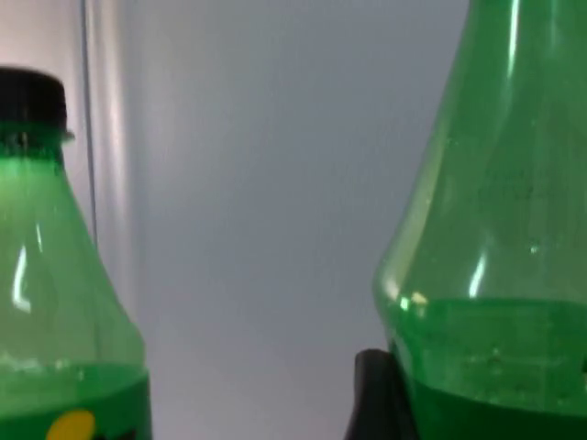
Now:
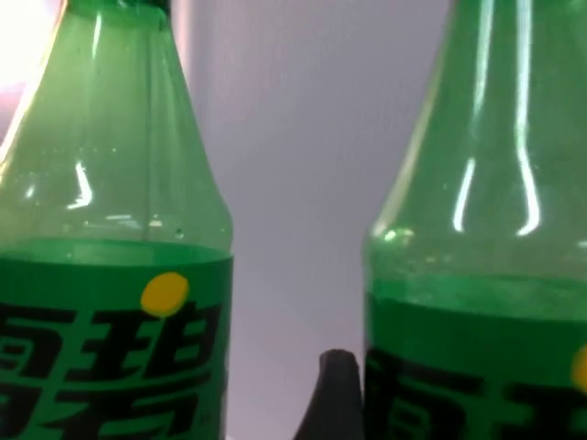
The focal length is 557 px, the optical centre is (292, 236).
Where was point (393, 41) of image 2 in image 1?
[309, 128]
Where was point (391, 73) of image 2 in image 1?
[312, 157]
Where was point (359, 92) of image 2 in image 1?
[286, 175]
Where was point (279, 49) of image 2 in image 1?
[208, 140]
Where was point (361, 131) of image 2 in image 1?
[293, 212]
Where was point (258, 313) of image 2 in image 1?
[217, 398]
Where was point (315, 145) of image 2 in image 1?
[252, 228]
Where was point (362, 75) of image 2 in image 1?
[287, 160]
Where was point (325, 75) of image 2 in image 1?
[253, 162]
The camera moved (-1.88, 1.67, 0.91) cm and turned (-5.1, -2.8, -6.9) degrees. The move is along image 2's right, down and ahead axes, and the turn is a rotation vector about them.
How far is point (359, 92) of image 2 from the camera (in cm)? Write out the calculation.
Match in image 1: (286, 175)
Lens distortion: small
Without the rotation = (286, 175) rotated by (5.1, 2.8, 6.9) degrees = (324, 126)
Disparity in x = 324 − 359 = -35 px
Pixels from centre = 324 − 292 = 32 px
Depth = (focal length × move right − pixels from centre × move ahead) ÷ disparity = (557 × (-1.88) − 32 × 0.91) ÷ (-35) = (-1047.16 − 29.12) ÷ (-35) = -1076.28 ÷ (-35) = 30.8 cm
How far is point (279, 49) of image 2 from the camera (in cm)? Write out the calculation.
Match in image 1: (208, 140)
Lens distortion: small
Without the rotation = (208, 140) rotated by (5.1, 2.8, 6.9) degrees = (249, 81)
Disparity in y = 81 − 49 = 32 px
Pixels from centre = 81 − 236 = -155 px
Depth = (focal length × move down − pixels from centre × move ahead) ÷ disparity = (557 × 1.67 − (-155) × 0.91) ÷ 32 = (930.19 − (-141.05)) ÷ 32 = 1071.24 ÷ 32 = 33.5 cm
